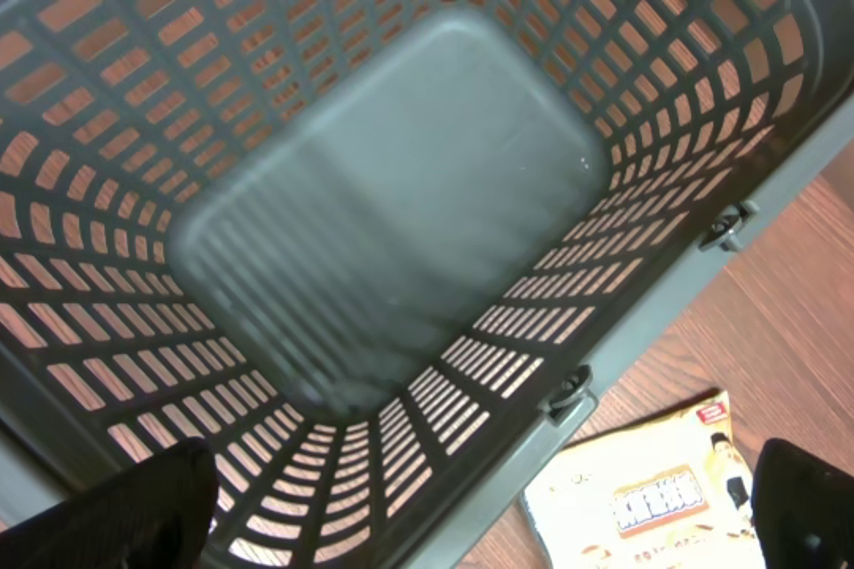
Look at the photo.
In the gripper's forward direction, the gap from the tips to the basket at (353, 218) measures 14.1in.
Compared with the jaws, the basket at (353, 218) is off to the left.
